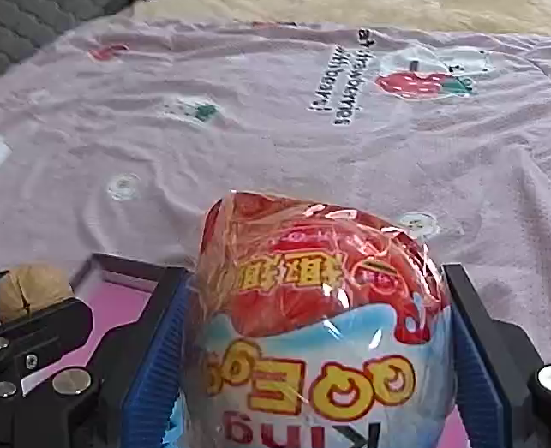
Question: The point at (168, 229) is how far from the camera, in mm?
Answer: 443 mm.

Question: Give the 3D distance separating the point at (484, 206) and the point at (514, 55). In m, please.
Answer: 0.337 m.

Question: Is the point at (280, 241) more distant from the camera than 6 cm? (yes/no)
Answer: Yes.

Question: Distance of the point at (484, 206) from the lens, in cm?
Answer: 41.3 cm.

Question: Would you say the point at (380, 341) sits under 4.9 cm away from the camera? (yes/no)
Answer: No.

